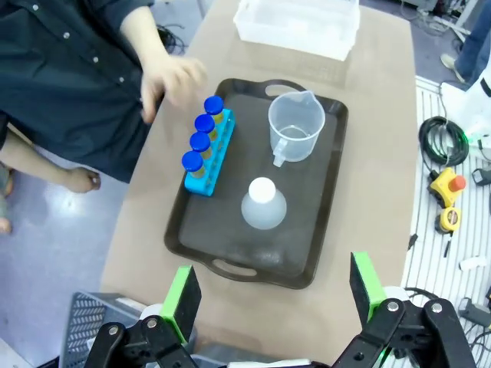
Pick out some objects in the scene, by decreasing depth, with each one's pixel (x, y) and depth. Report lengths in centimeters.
coiled black cable: [173, 44]; 182.8 cm
coiled black cable: [431, 134]; 66.9 cm
clear plastic bin: [328, 28]; 64.8 cm
clear plastic measuring jug: [296, 119]; 54.8 cm
dark brown tray: [212, 231]; 52.8 cm
blue test tube rack: [204, 185]; 49.9 cm
gray plastic basket: [88, 312]; 44.0 cm
white plastic bottle: [264, 207]; 41.1 cm

